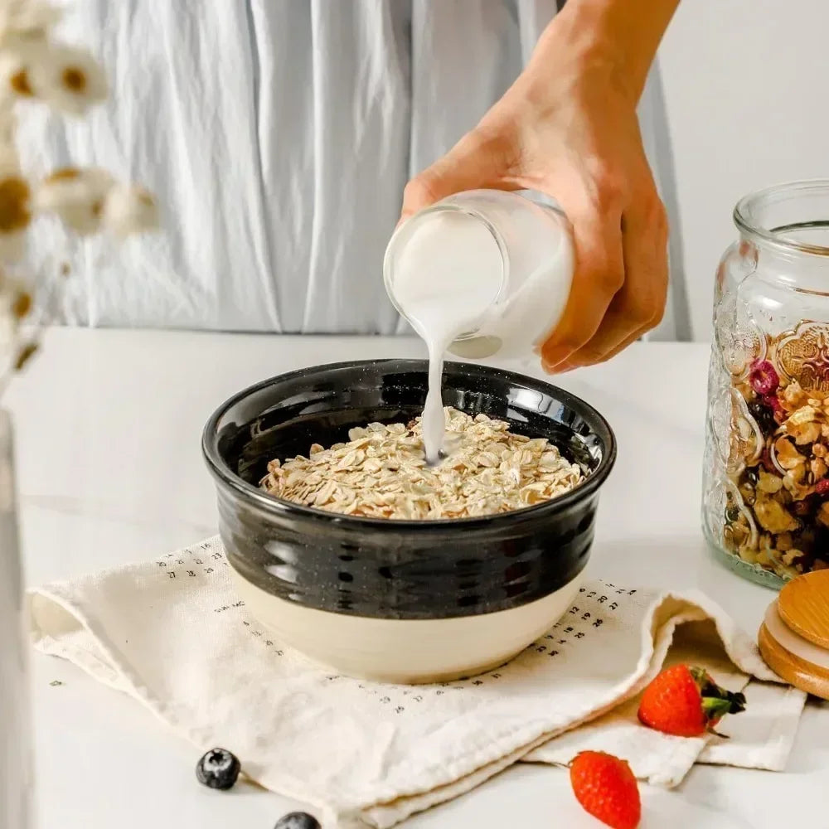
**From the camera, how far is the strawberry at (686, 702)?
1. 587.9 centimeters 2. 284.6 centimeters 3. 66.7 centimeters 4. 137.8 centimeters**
3. 66.7 centimeters

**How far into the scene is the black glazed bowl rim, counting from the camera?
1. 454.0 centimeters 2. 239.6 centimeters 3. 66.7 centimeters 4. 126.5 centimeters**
3. 66.7 centimeters

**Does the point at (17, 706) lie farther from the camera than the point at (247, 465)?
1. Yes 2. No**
2. No

